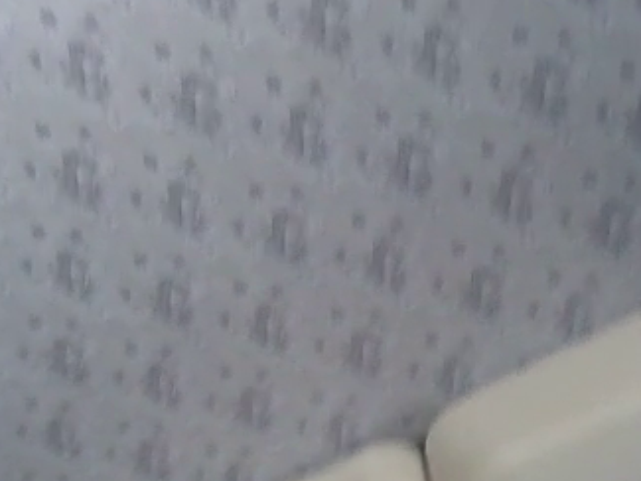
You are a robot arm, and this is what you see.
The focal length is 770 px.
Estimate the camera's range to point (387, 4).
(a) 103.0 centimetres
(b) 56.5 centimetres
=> b
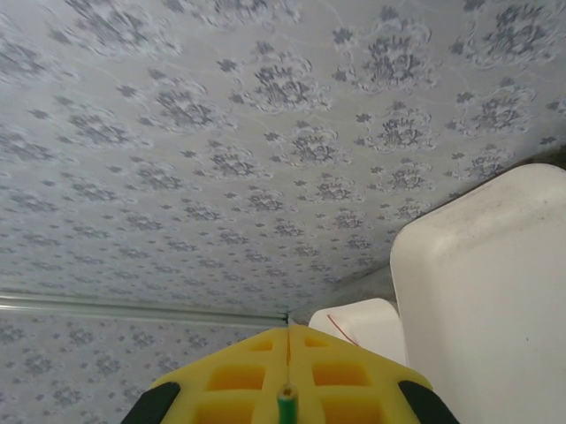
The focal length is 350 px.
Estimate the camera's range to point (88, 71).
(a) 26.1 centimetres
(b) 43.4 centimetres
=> a
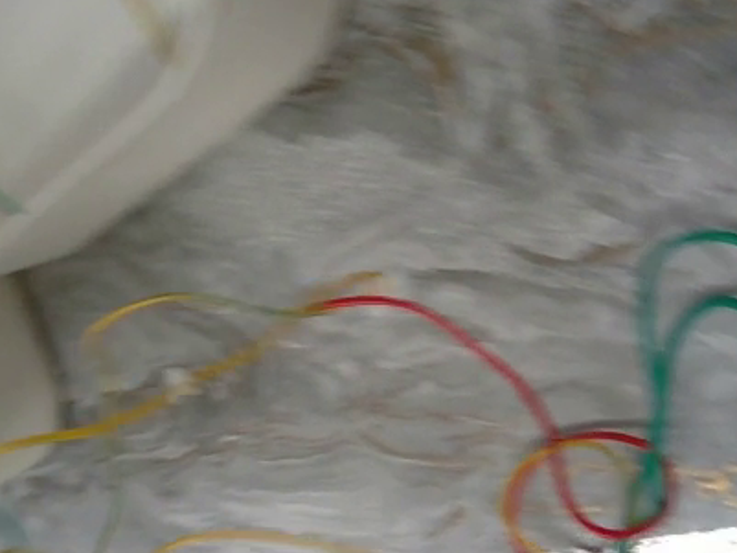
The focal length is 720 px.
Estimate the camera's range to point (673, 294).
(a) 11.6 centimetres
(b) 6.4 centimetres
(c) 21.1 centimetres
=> c
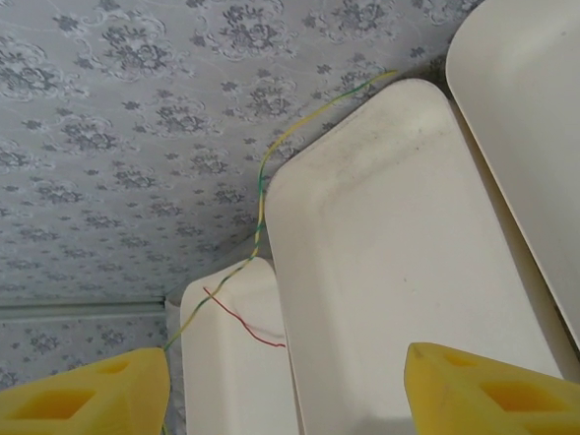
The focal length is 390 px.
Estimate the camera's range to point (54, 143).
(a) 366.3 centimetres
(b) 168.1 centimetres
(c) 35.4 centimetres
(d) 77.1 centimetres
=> c
